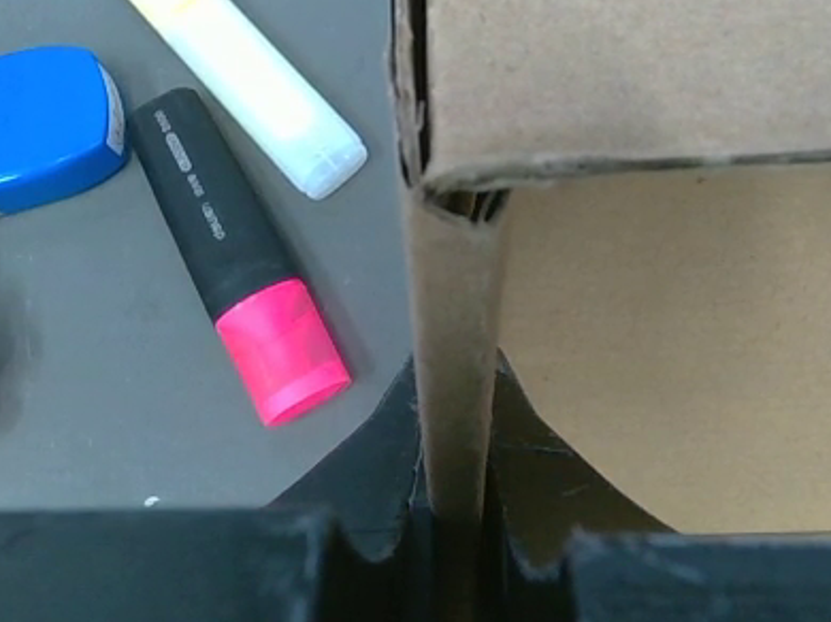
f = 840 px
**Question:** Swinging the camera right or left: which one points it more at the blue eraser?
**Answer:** left

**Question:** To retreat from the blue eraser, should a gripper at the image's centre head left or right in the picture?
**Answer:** right

